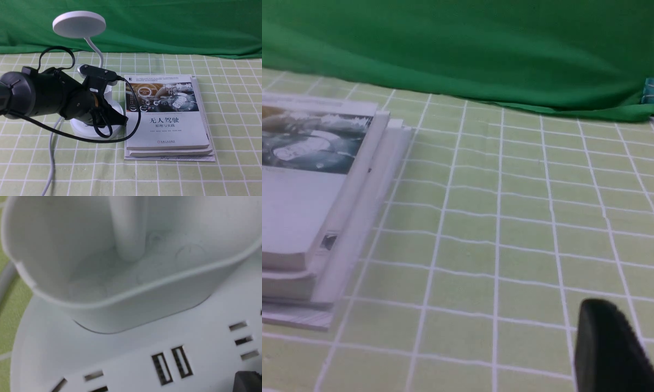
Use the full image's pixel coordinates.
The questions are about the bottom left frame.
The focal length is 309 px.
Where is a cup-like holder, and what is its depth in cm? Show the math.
Location: (126, 306)
Edge pixels: (12, 261), (243, 261)
Apparent span = 243 - 12 = 231 px
Real span ≈ 5.7 cm
Depth = focal length * real span / apparent span = 309 * 5.7 / 231 = 7.6 cm
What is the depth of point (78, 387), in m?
0.123
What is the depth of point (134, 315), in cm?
9.9
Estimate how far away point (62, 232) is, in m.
0.099
